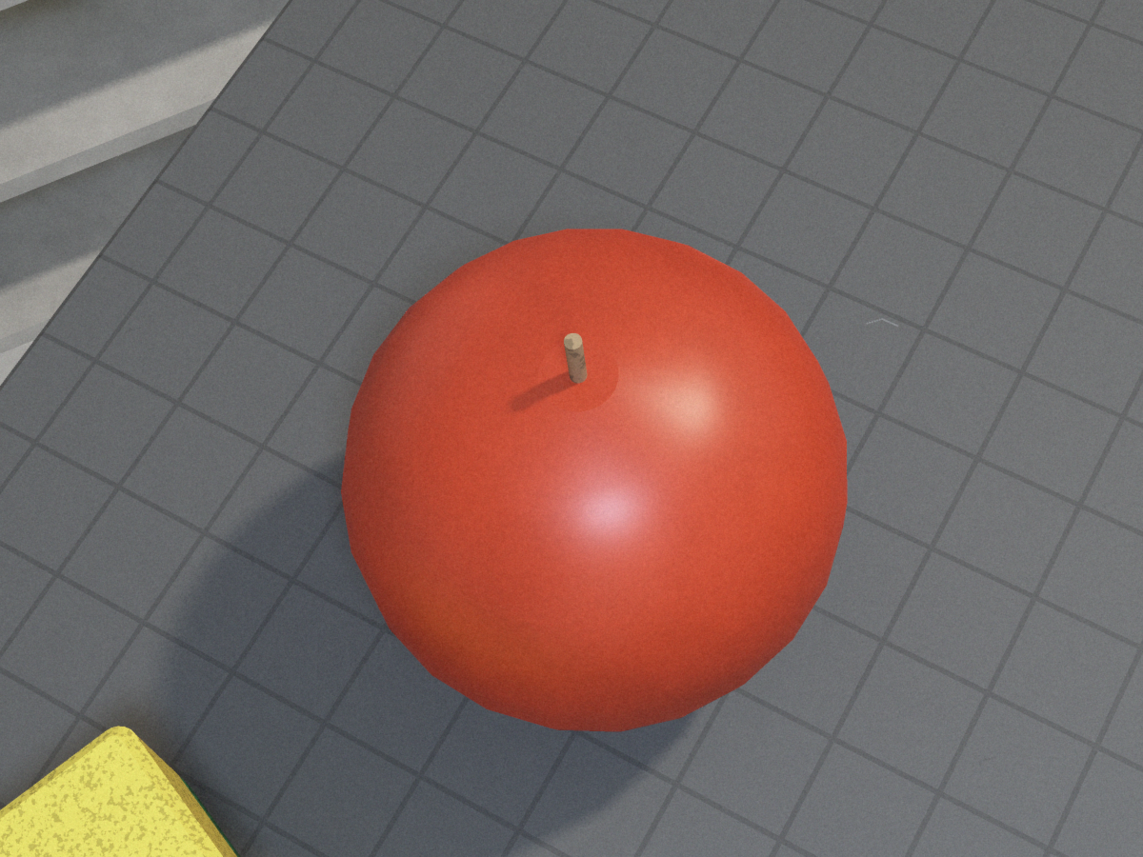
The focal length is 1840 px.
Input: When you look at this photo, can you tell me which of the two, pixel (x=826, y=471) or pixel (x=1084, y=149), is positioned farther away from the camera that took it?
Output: pixel (x=1084, y=149)
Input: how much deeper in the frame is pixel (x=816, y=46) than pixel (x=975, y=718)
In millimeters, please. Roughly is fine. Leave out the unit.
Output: 60
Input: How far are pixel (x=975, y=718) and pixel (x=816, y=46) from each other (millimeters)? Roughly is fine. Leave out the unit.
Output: 139
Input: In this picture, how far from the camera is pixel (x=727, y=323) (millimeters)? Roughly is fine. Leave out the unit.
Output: 266
